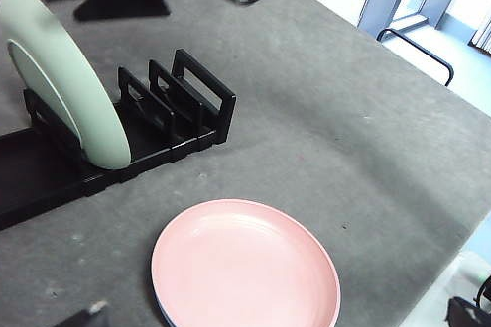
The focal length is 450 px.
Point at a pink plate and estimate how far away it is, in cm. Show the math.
Location: (246, 283)
Endpoints: (158, 239), (333, 326)
Size in pixels = sqrt((333 - 158)**2 + (326 - 239)**2) = 195 px
Real size ~ 20.0 cm
Distance from the camera = focal length * real size / size in pixels = 450 * 20.0 / 195 = 46.2 cm
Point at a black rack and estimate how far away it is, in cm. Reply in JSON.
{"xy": [15, 175], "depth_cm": 50.2}
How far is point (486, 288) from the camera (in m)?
0.58
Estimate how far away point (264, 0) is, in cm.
100.2
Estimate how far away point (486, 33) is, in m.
3.24
